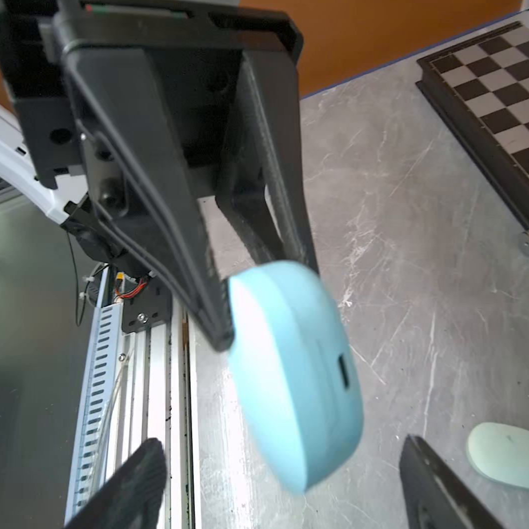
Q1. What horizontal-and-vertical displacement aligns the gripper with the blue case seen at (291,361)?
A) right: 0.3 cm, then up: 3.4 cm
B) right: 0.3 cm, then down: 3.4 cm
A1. A) right: 0.3 cm, then up: 3.4 cm

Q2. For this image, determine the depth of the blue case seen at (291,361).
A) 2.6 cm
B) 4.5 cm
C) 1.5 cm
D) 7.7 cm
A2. D) 7.7 cm

